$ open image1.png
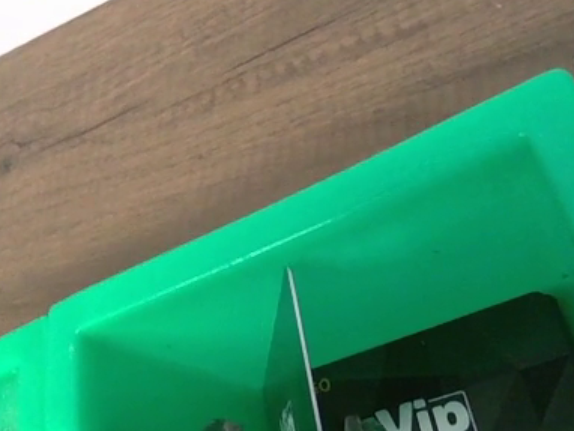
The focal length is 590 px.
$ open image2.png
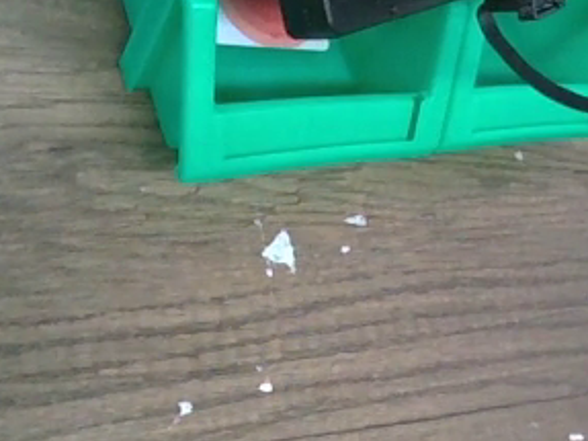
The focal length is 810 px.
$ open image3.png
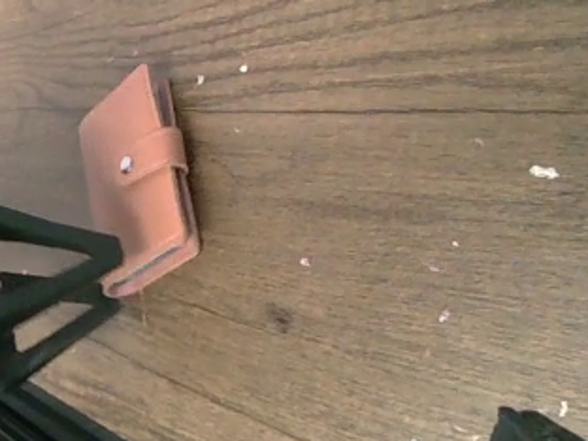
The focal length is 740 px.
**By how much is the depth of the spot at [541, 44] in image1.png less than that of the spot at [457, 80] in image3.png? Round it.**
8 cm.

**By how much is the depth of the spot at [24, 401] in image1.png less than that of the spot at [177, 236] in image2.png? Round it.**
19 cm.

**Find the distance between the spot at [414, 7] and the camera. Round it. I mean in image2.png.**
29 cm.

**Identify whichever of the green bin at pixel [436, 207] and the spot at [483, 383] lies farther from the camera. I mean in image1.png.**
The spot at [483, 383].

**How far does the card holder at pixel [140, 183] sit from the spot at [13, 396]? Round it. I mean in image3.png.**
22 cm.

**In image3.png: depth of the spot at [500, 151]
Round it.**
26 cm.

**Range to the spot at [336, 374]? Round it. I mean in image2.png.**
33 cm.

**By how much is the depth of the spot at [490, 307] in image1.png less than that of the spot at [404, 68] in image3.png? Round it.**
13 cm.

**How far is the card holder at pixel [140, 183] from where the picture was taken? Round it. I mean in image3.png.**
38 cm.

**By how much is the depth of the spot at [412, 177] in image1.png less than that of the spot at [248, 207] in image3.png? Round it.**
24 cm.

